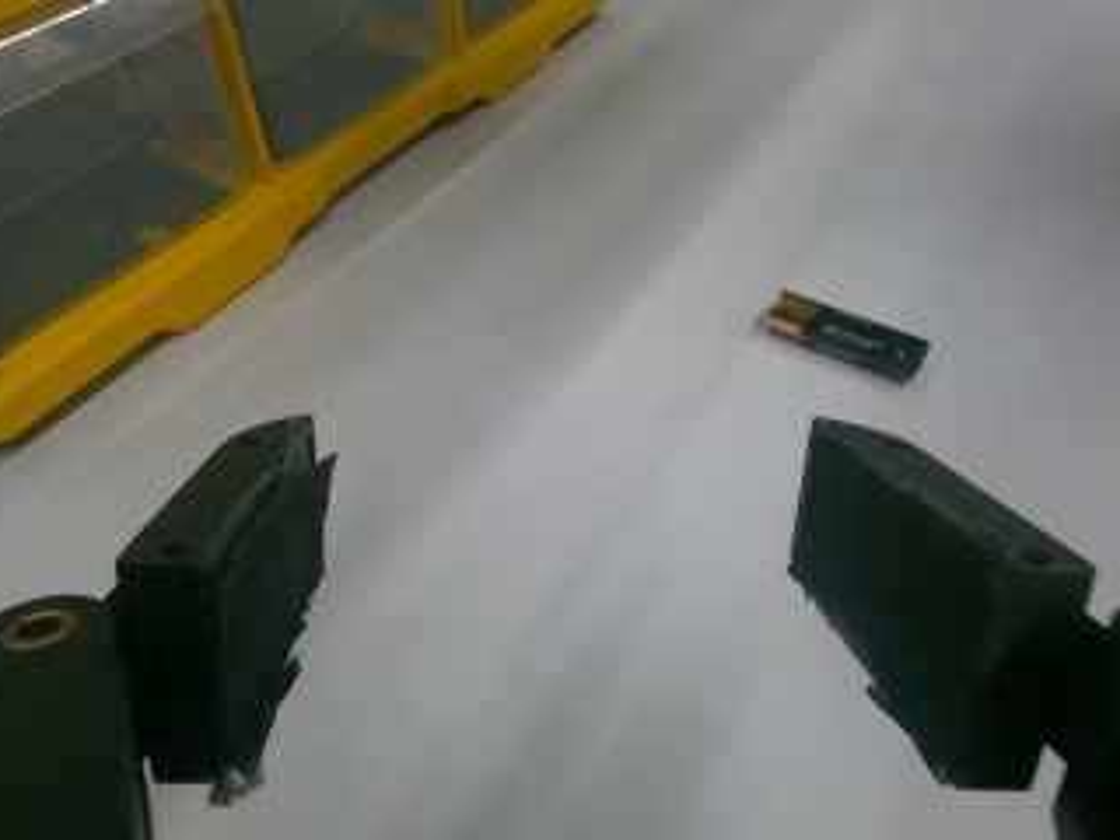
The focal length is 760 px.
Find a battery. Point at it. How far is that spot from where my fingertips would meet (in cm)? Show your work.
Where the fingertips would meet: pixel (558, 471), depth: about 11.4 cm
Battery: pixel (887, 351), depth: about 24.4 cm
Forward = object depth - fingertip depth = 24.4 - 11.4 = 13.0 cm
Right of the fingertips: about 11.7 cm
Down from the fingertips: about -3.0 cm
Total distance = sqrt(forward^2 + right^2 + down^2) = sqrt(13.0^2 + 11.7^2 + (-3.0)^2) = 17.7 cm
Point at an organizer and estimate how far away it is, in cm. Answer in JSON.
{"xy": [47, 166], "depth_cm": 21.3}
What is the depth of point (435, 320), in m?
0.275
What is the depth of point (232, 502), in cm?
7.0
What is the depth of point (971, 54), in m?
0.392
